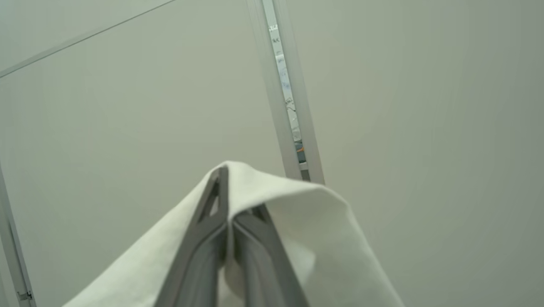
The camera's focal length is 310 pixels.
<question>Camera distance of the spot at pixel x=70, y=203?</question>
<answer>About 89.5 cm</answer>
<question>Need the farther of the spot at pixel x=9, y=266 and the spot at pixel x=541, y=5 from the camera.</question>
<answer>The spot at pixel x=9, y=266</answer>
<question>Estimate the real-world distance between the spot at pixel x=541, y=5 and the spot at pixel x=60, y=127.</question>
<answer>About 122.5 cm</answer>
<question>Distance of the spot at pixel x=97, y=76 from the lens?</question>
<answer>About 84.7 cm</answer>
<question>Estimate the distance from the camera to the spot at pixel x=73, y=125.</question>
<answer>About 87.6 cm</answer>
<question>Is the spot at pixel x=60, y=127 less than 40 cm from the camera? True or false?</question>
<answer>False</answer>
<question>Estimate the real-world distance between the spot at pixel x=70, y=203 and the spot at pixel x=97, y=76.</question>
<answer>About 41.2 cm</answer>
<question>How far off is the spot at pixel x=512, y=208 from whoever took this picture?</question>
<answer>About 69.2 cm</answer>
